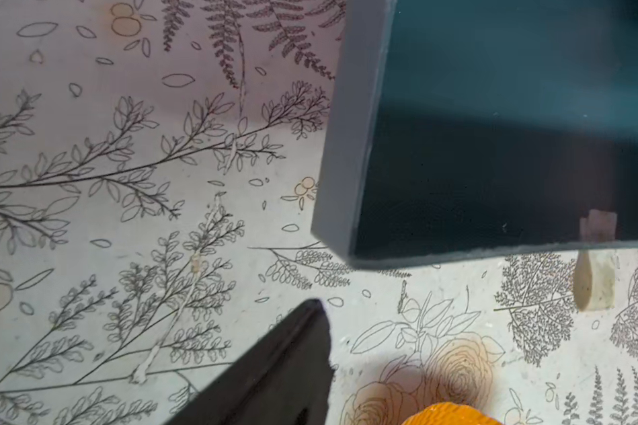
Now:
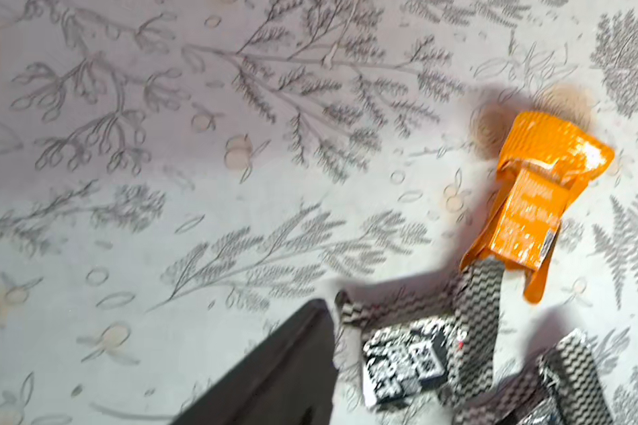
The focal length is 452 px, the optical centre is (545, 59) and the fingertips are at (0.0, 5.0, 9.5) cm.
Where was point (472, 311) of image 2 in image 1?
out of view
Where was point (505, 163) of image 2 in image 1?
out of view
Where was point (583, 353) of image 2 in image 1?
out of view
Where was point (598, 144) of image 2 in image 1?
out of view
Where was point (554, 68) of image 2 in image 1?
[452, 320]
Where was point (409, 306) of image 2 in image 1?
out of view
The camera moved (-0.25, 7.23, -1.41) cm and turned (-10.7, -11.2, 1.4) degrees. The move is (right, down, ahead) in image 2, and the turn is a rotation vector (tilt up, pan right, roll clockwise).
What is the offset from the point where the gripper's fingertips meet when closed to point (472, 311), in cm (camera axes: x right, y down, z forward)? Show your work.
Same point in image 1: out of view, so can't triangulate
Depth by eye ≈ 21.7 cm
Right of the camera ≈ -3.5 cm
Down from the camera ≈ 11.3 cm
Offset = (right, down, depth) - fingertips = (-3.5, 11.3, 21.7) - (0.0, 5.0, 9.5) = (-3.5, 6.3, 12.2) cm
Would the fingertips close on that exact spot? no
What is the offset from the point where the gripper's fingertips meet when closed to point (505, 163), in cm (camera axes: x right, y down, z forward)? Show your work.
Same point in image 1: out of view, so can't triangulate
Depth by eye ≈ 22.5 cm
Right of the camera ≈ -2.0 cm
Down from the camera ≈ 4.9 cm
Offset = (right, down, depth) - fingertips = (-2.0, 4.9, 22.5) - (0.0, 5.0, 9.5) = (-2.0, -0.1, 13.0) cm
Would the fingertips close on that exact spot? no
